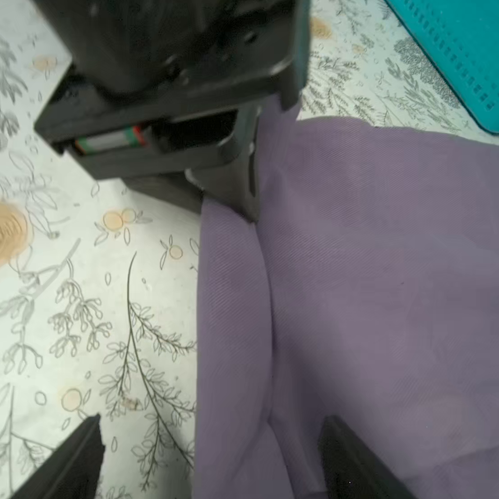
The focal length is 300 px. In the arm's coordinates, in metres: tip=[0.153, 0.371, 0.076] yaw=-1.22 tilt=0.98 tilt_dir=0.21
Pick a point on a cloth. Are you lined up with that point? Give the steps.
Cloth: at (428, 299)
Where the gripper would land if it went straight down: (188, 434)
Offset right in the picture ≈ 0.135 m
Offset up in the picture ≈ 0.067 m
Picture right, in the arm's axes = (cos(yaw), sin(yaw)) = (cos(-1.22), sin(-1.22)) = (0.344, -0.939)
Picture up, in the arm's axes = (-sin(yaw), cos(yaw)) = (0.939, 0.344)
Move = offset right × picture right + offset up × picture up = 0.135 × (0.344, -0.939) + 0.067 × (0.939, 0.344) = (0.109, -0.104) m
Goal = tip + move = (0.153, 0.371) + (0.109, -0.104) = (0.262, 0.267) m
Length of the move = √(0.109² + (-0.104)²) = 0.151 m
Lined up (within 0.02 m)? 0.151 ≥ 0.02, so no
